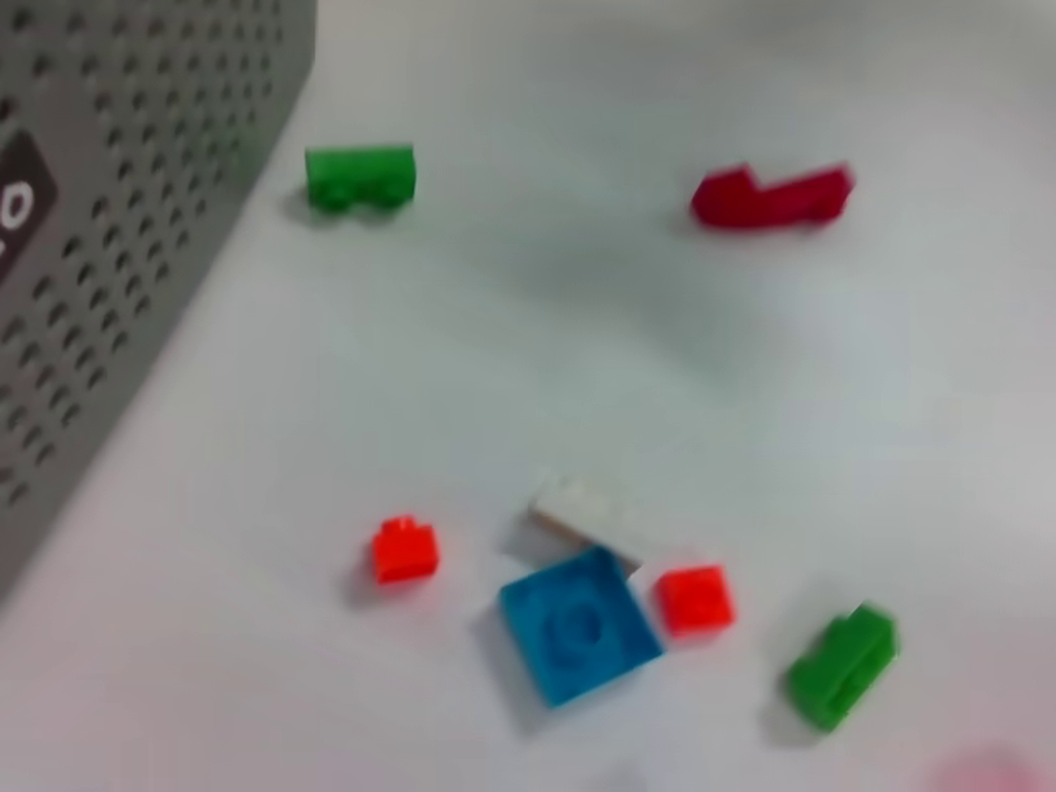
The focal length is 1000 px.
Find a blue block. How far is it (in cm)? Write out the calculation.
Pixel: (581, 631)
Opposite edges: (550, 567), (606, 680)
Apparent size = √((606 − 550)² + (680 − 567)²) = 126 px
True size ≈ 3.1 cm
Distance = focal length × true size / apparent size = 1000 × 3.1 / 126 = 24.6 cm
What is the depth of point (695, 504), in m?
0.280
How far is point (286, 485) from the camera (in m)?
0.266
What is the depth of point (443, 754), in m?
0.245
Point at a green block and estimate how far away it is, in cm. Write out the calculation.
Pixel: (855, 647)
Opposite edges: (800, 711), (886, 616)
Apparent size = √((886 − 800)² + (711 − 616)²) = 128 px
True size ≈ 3.3 cm
Distance = focal length × true size / apparent size = 1000 × 3.3 / 128 = 25.8 cm
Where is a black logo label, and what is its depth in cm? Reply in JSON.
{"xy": [27, 185], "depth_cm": 17.4}
